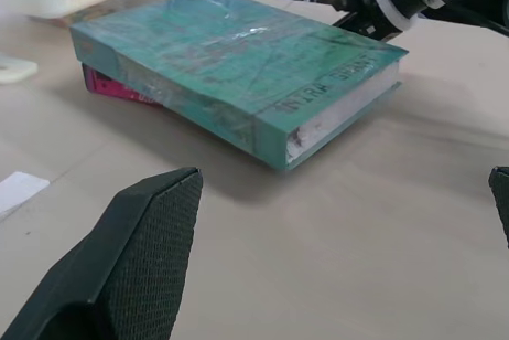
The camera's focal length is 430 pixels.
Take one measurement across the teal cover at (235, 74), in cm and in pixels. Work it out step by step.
Real size ≈ 24.6 cm
Edges: (79, 23), (359, 115)
Size in pixels = √((359 − 79)² + (115 − 23)²) = 295 px
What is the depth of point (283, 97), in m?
0.289
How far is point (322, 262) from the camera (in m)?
0.238
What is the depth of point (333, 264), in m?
0.237
